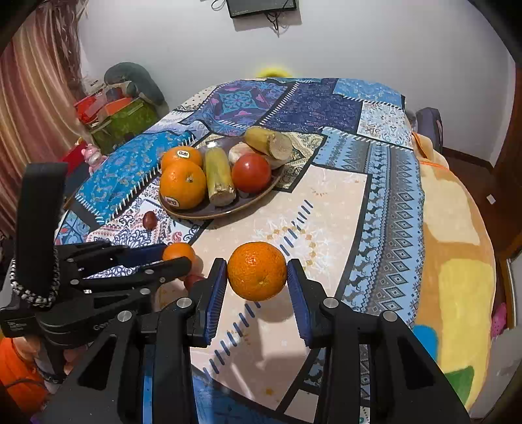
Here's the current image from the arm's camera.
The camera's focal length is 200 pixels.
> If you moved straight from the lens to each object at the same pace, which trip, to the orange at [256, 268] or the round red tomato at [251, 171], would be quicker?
the orange
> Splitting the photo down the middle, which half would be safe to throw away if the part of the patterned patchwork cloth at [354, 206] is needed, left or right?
left
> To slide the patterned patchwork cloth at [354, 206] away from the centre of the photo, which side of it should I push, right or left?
left
